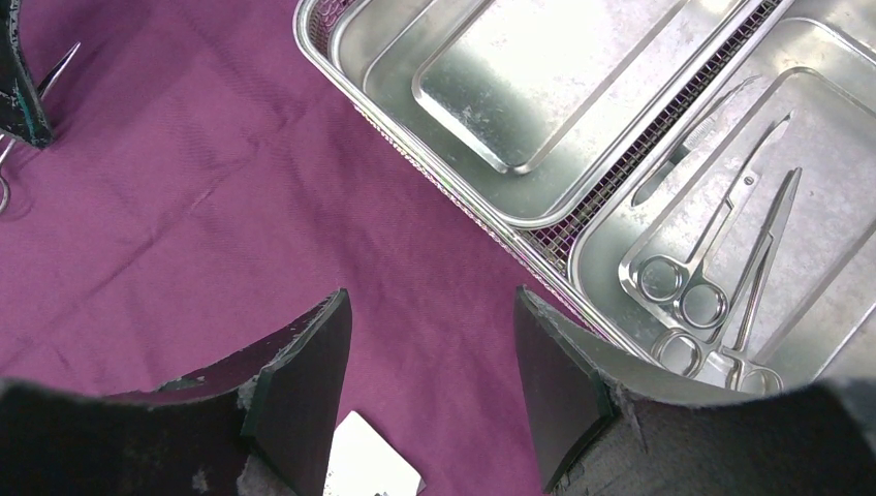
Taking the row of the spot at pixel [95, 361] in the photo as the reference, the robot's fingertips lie above it.
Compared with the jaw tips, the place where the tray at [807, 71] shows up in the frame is higher.
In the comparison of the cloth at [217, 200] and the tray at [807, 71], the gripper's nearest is the cloth.
